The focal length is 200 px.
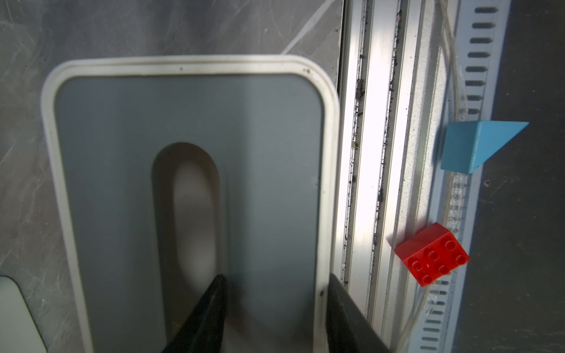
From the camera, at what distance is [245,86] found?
7.3 cm

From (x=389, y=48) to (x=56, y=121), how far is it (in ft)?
0.76

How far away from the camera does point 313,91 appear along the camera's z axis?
0.07 m

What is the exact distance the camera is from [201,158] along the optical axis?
7.9 cm

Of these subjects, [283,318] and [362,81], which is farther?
[362,81]

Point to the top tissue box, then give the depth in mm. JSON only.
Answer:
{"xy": [189, 121], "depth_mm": 76}

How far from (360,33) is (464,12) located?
0.09 metres

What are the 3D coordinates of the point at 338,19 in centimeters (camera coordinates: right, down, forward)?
(5.5, -12.9, 17.6)

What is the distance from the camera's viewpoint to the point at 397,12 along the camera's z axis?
173 millimetres

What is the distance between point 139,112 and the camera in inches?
3.03

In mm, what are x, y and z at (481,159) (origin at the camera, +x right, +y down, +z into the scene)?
(161, -10, 154)

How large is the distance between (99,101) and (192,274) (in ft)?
0.25

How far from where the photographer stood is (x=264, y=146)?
0.07m

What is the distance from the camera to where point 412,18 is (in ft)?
0.56

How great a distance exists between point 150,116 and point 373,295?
0.826ft

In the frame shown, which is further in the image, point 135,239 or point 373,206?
point 373,206

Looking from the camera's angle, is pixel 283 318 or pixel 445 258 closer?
pixel 283 318

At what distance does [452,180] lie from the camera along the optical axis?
188 millimetres
